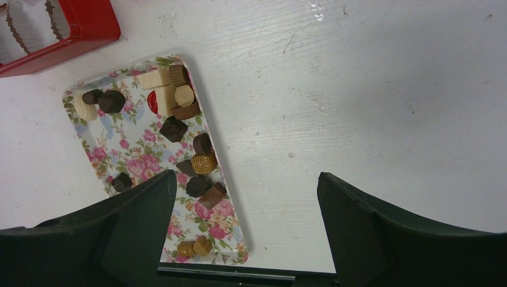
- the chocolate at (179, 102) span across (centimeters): 2.2
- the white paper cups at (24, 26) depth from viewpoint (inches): 13.1
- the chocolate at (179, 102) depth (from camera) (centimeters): 30.0
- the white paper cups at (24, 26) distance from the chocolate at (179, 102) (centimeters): 23.8
